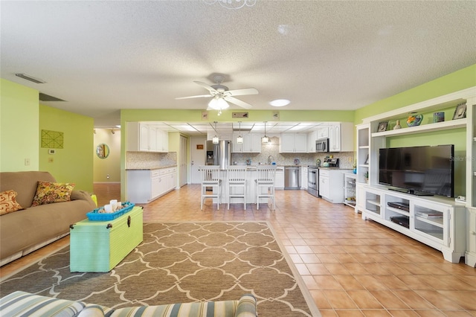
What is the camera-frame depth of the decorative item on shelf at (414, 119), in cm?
311.5
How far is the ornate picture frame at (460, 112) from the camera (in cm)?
247.5
